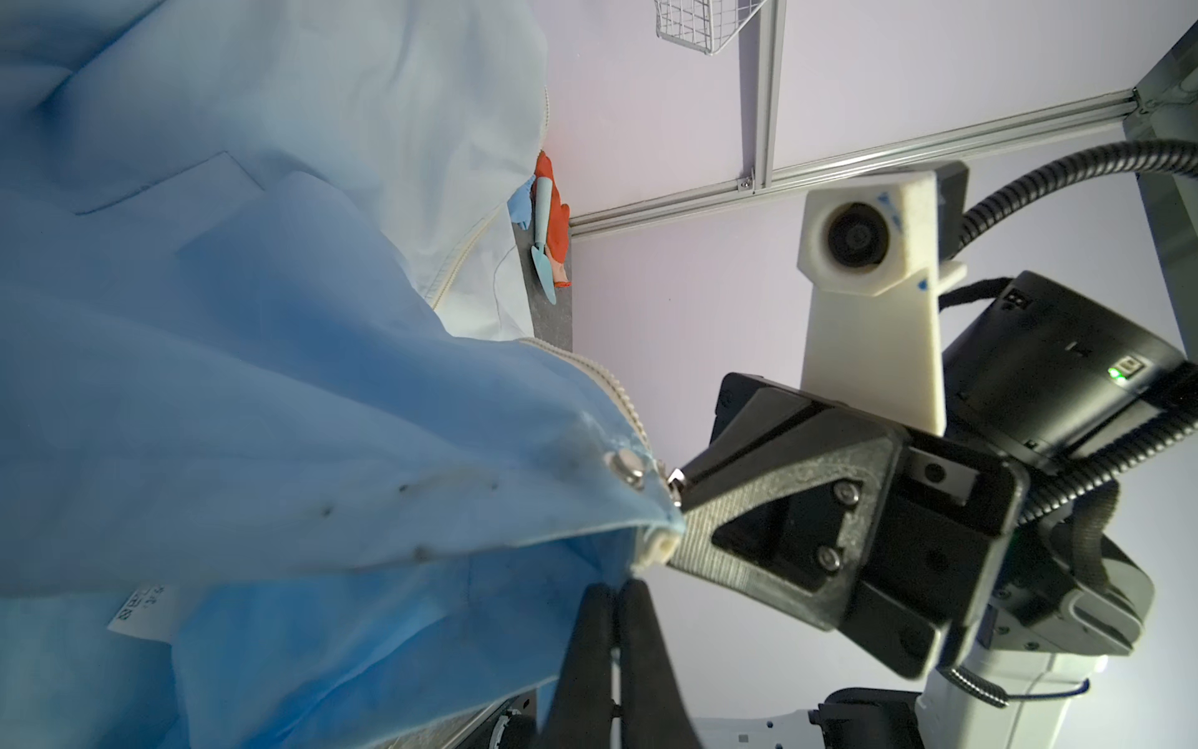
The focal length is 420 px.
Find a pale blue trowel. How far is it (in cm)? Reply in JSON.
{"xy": [543, 266], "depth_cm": 68.0}
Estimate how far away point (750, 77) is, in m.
0.613
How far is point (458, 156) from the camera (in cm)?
33.9
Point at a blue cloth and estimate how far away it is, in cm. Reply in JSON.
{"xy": [526, 216], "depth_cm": 59.7}
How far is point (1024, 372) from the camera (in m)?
0.155
